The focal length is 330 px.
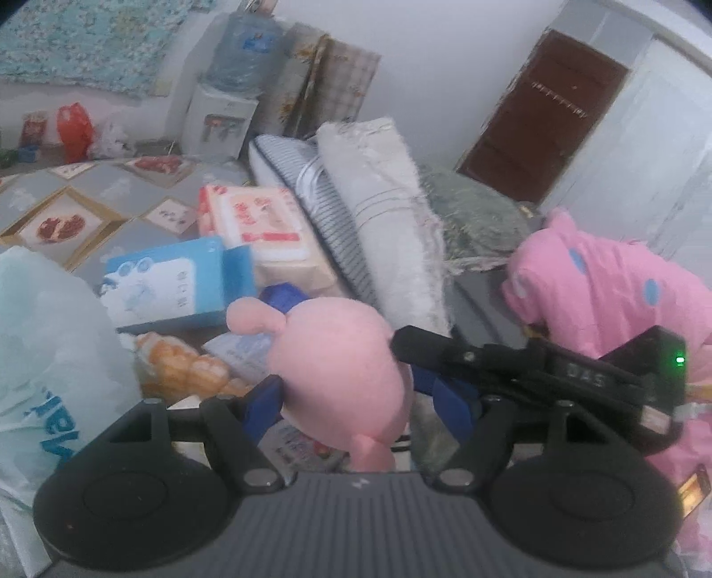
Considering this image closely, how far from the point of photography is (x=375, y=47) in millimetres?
1460

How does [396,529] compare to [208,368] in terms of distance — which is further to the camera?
[208,368]

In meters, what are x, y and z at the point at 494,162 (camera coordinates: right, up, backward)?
(1.129, 1.176, -2.433)

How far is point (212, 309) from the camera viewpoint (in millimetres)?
220

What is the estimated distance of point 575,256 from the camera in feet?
1.624

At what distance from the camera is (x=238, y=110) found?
4.107 ft

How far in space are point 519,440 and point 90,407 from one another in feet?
0.557

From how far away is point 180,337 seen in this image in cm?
22.1

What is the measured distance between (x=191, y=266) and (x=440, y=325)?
8.71 inches

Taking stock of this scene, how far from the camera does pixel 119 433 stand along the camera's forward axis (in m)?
0.068

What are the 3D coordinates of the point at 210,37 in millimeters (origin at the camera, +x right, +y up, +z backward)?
(-682, 1228, -1040)

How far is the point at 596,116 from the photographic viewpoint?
67.58 inches

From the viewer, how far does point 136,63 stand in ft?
3.077

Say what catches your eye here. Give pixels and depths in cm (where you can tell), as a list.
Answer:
- blue box (168, 280): 22.4 cm
- pale plastic bag (39, 356)
- small pink plush toy (342, 374): 13.9 cm
- water dispenser (226, 116)

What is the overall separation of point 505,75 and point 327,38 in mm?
1679

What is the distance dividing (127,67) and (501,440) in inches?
69.25

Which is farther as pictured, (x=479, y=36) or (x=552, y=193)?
(x=552, y=193)

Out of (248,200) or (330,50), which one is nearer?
(248,200)
